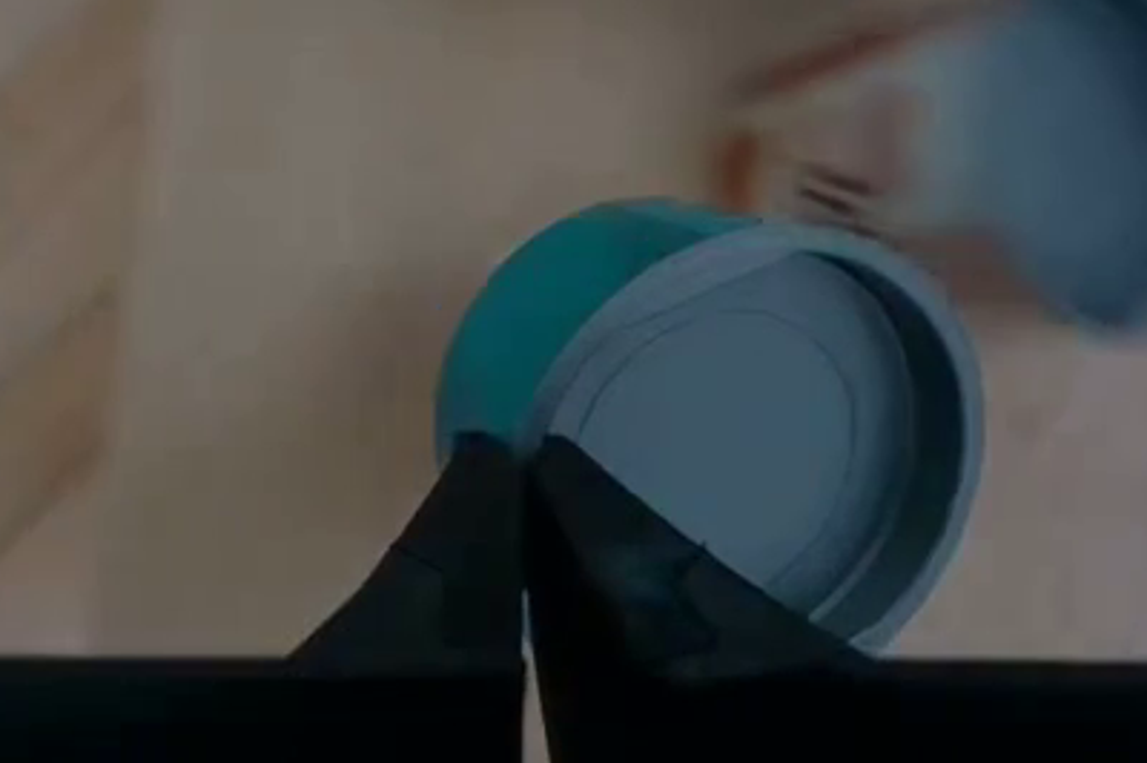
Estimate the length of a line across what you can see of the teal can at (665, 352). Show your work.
Actual span ≈ 7.5 cm
Edges: (494, 276), (973, 491)
Span in pixels = sqrt((973 - 494)^2 + (491 - 276)^2) = 525 px
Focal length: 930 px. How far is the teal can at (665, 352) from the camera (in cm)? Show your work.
Distance from the camera = focal length * actual span / span in pixels = 930 * 7.5 / 525 = 13.3 cm
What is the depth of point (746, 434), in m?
0.129
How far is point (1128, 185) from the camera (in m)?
0.160
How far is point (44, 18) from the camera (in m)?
0.272
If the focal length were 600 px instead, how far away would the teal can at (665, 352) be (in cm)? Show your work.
Distance from the camera = focal length * actual span / span in pixels = 600 * 7.5 / 525 = 8.6 cm
